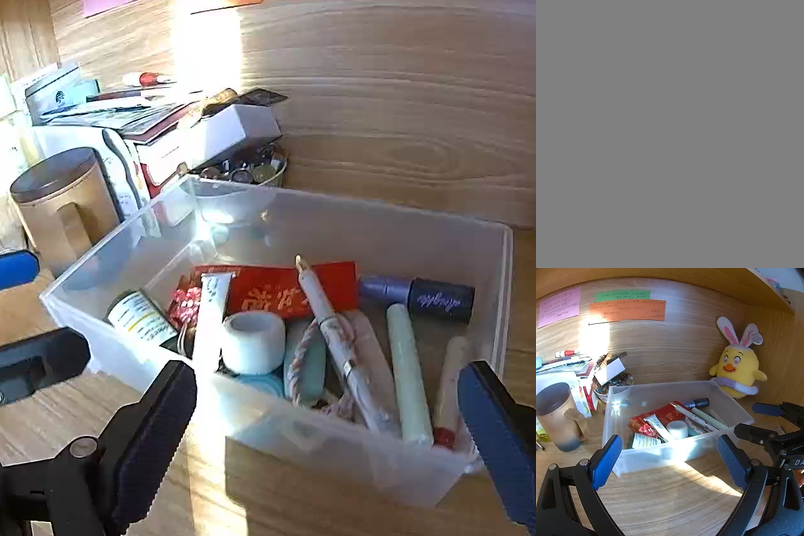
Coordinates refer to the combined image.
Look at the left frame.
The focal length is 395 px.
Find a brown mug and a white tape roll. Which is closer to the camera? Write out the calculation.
Brown mug: at (64, 205), depth ≈ 27.1 cm
White tape roll: at (255, 333), depth ≈ 22.0 cm
Comparison: 22.0 < 27.1
Closer to the camera: white tape roll
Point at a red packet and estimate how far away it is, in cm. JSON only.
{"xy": [293, 292], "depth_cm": 26.8}
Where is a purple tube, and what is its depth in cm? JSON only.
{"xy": [419, 298], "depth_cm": 25.8}
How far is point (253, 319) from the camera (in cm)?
23.5
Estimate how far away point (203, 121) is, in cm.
32.5
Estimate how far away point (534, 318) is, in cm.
26.4
